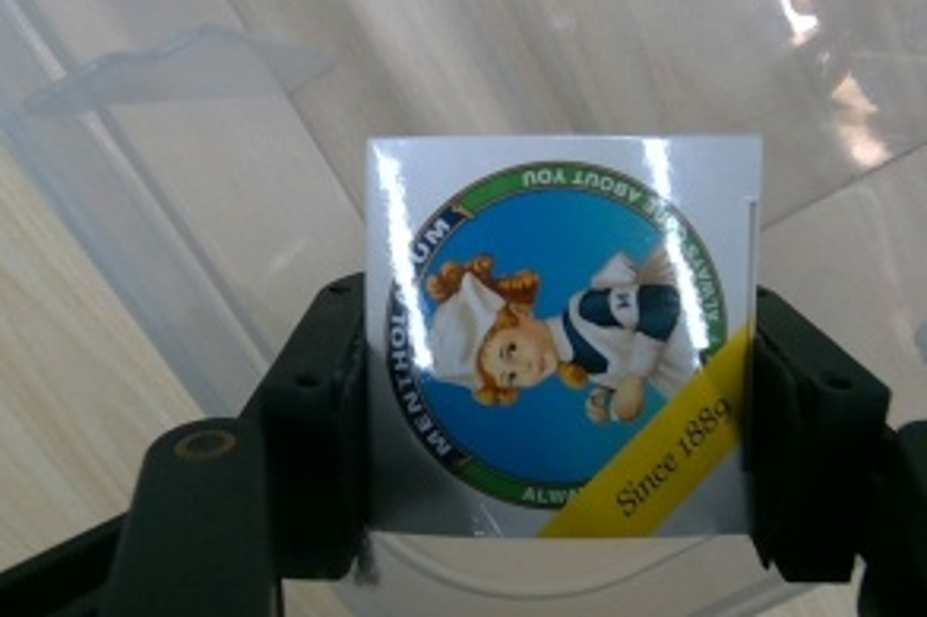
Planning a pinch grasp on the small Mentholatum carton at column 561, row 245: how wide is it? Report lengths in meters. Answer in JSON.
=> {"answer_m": 0.046}
